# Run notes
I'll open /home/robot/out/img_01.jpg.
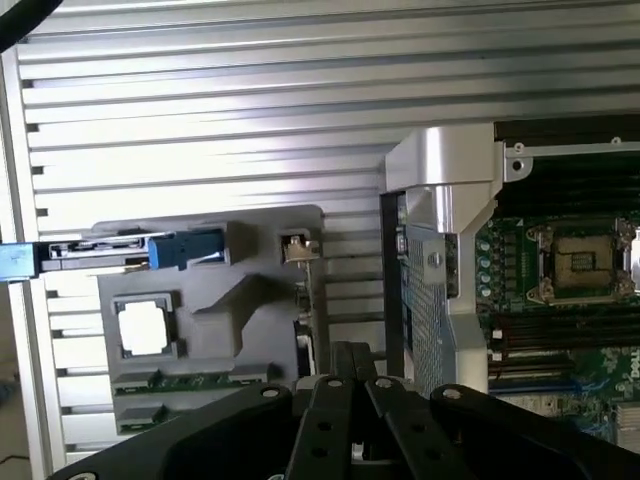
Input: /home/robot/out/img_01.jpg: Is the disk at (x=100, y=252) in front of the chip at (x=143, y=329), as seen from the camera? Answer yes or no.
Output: Yes.
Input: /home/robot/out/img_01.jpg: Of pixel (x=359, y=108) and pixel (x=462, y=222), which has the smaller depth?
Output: That's pixel (x=462, y=222).
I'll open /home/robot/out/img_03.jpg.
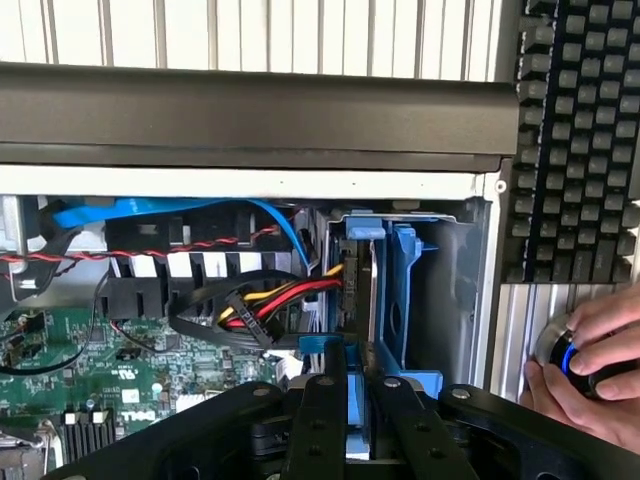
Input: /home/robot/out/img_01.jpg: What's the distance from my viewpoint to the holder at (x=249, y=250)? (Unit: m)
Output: Depth: 0.364m.
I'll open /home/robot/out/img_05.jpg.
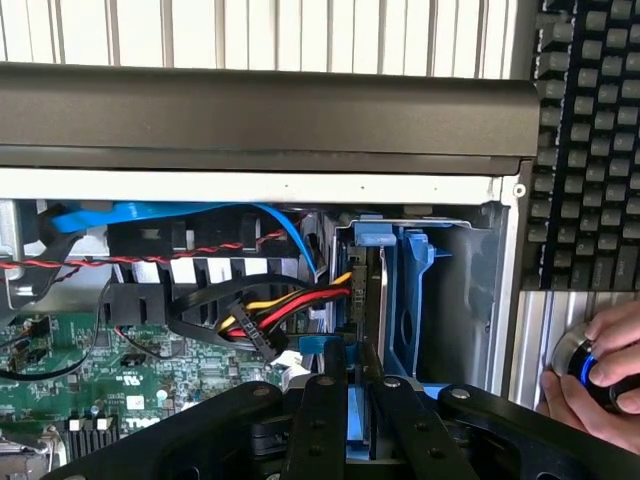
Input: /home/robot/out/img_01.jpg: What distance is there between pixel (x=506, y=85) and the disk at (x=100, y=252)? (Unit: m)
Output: Roughly 0.358m in a straight line.
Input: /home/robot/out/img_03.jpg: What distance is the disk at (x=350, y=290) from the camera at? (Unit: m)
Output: Estimated at 0.177m.
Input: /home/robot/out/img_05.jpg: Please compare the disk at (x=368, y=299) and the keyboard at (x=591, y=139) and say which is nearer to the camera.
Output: The nearer one is the disk.
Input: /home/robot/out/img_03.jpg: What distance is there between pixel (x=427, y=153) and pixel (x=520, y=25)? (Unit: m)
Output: Just about 0.223m.
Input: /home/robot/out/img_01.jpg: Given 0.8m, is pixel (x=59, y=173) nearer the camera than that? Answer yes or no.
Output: Yes.
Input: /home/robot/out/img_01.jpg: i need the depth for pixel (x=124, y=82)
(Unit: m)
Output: 0.364m or so.
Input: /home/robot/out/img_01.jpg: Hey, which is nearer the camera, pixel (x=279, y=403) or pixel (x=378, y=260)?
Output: Pixel (x=279, y=403), it seems.
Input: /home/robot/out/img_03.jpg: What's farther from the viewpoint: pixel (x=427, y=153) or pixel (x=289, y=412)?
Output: Pixel (x=427, y=153) is further away.
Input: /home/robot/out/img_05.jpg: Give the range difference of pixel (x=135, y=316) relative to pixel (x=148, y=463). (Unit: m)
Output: Pixel (x=135, y=316) is farther by 0.157m.
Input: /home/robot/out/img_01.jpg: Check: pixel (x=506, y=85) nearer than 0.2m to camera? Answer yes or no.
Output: No.
